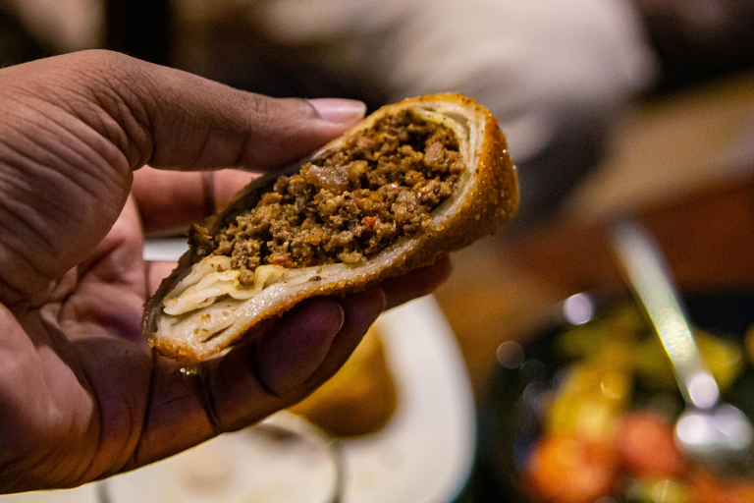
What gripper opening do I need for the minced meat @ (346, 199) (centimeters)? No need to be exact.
Around 3 centimeters, I'd say.
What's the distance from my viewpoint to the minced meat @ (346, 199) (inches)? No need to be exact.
It's about 7 inches away.
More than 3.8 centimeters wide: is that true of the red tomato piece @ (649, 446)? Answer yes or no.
no
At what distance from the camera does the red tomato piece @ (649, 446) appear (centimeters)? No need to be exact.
That's 25 centimeters.
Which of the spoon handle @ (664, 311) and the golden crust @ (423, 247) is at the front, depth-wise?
That would be the golden crust.
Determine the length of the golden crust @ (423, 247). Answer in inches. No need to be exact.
Somewhere around 4 inches.
